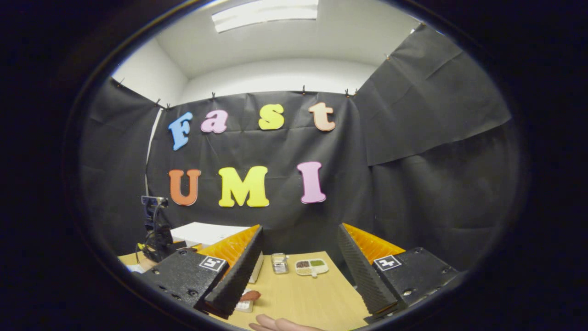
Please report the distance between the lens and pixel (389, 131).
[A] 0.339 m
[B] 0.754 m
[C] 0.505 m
[B] 0.754 m
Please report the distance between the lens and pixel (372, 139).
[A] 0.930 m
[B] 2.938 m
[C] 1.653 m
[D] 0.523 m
[A] 0.930 m
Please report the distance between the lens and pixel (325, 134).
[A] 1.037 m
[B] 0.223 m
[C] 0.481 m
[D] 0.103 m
[A] 1.037 m
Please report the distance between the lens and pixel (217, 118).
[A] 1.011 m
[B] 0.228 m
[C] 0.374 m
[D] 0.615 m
[A] 1.011 m
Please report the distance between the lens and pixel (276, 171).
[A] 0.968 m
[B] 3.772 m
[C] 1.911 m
[A] 0.968 m
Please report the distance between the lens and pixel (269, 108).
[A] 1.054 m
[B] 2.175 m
[A] 1.054 m
